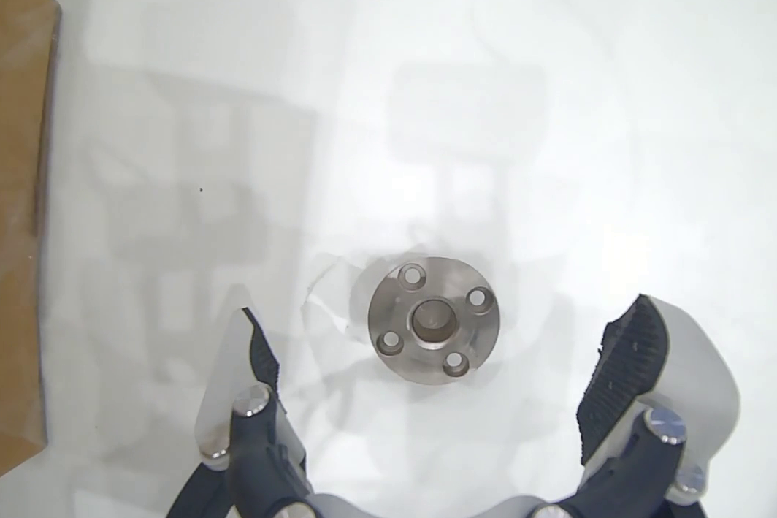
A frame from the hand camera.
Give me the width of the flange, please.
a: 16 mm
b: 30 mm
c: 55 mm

c

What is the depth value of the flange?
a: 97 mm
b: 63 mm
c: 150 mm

c

